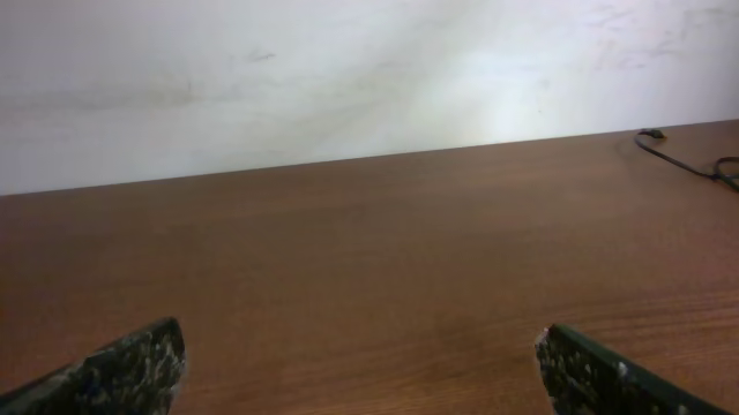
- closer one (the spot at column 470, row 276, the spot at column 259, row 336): the spot at column 259, row 336
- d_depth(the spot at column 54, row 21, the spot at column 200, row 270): 8.5 cm
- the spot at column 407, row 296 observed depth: 34.4 cm
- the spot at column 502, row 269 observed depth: 37.1 cm
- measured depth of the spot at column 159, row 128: 56.1 cm
